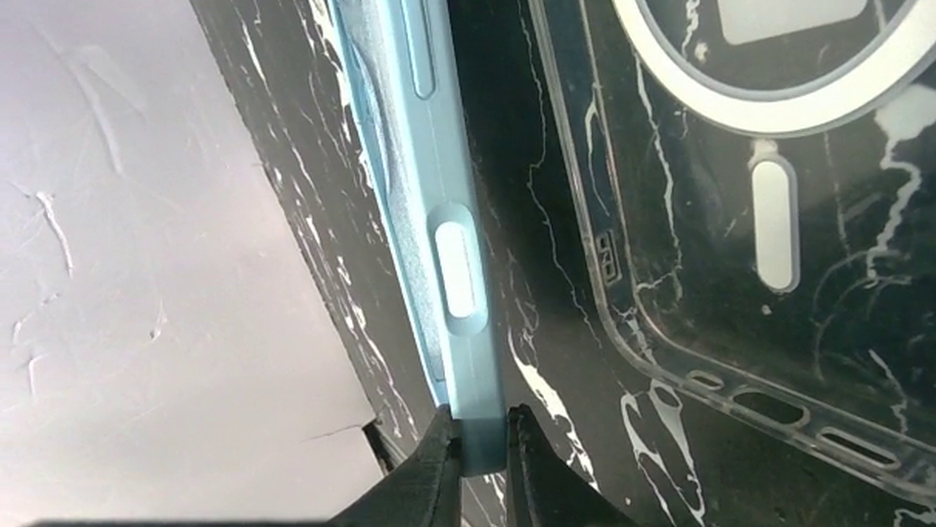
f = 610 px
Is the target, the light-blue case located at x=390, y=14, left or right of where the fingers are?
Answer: Left
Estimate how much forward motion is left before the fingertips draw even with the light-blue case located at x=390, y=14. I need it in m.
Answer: Approximately 0.023m
